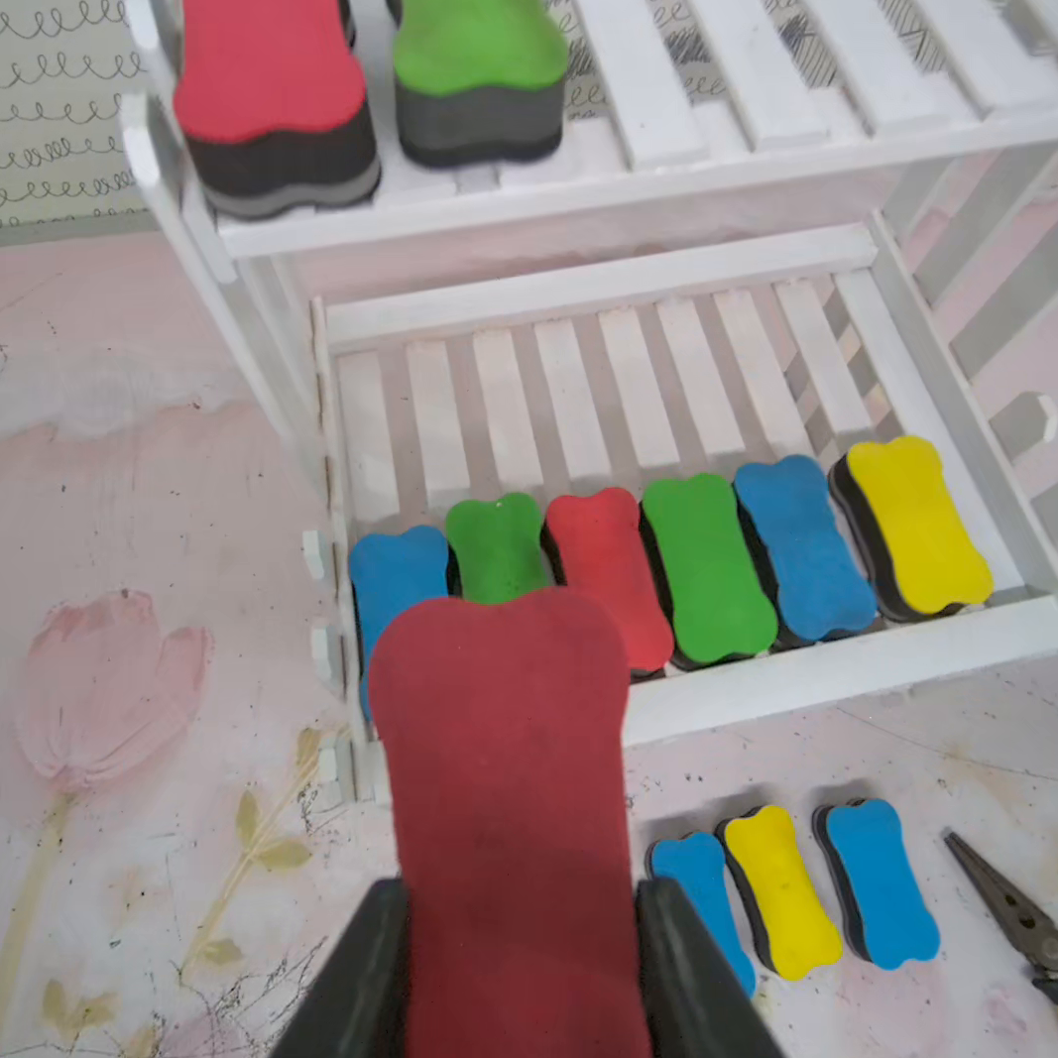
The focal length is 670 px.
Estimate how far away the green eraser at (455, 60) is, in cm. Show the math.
True span ≈ 3.7 cm
Endpoints: (392, 64), (568, 53)
Span in the image = √((568 − 392)² + (64 − 53)²) = 176 px
Depth = focal length × true span ÷ span in the image = 670 × 3.7 ÷ 176 = 14.1 cm
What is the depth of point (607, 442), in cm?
30.2
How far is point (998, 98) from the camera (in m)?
0.168
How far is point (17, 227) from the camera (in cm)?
52.9
